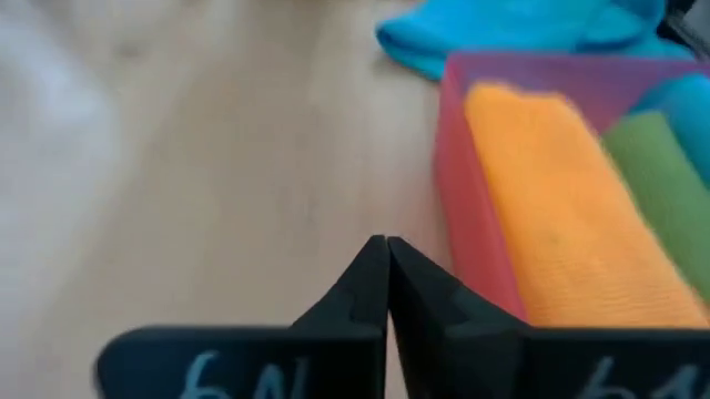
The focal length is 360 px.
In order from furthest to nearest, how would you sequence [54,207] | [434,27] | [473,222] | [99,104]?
[434,27]
[99,104]
[54,207]
[473,222]

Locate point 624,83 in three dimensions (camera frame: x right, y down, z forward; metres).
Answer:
(0.162, -0.071, 0.215)

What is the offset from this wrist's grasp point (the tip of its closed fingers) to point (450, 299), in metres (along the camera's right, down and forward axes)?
(0.008, 0.000, -0.041)

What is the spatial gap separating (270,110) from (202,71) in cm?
7.9

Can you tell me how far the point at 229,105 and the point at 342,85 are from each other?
91mm

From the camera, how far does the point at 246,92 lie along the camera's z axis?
285mm

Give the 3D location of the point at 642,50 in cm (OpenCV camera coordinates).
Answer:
(24.7, -13.0, 30.7)

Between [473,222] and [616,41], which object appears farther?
[616,41]

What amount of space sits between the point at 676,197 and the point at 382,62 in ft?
0.757

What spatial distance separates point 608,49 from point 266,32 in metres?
0.306

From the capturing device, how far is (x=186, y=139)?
0.251 meters

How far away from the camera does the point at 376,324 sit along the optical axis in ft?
0.197

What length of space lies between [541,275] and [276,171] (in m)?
0.166

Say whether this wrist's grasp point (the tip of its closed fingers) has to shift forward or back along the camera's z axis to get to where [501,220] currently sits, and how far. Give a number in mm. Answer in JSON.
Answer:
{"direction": "forward", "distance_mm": 41}

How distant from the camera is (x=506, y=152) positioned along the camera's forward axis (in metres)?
0.167

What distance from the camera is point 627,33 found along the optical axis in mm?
306

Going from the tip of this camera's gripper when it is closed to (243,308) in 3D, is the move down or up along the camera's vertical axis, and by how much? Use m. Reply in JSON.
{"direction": "down", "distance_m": 0.035}

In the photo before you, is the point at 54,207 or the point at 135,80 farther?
the point at 135,80

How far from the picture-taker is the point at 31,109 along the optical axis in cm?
26.2

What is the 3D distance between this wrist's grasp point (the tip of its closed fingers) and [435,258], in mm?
100

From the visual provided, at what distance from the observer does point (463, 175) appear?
0.186 metres

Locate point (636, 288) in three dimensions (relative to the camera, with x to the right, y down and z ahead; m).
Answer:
(0.100, 0.031, 0.127)

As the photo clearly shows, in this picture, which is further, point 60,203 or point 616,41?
point 616,41

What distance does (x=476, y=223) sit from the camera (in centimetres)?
16.8

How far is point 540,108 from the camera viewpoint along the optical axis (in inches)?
7.20

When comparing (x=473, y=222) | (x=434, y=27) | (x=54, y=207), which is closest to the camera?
(x=473, y=222)

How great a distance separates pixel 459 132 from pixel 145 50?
0.939 ft
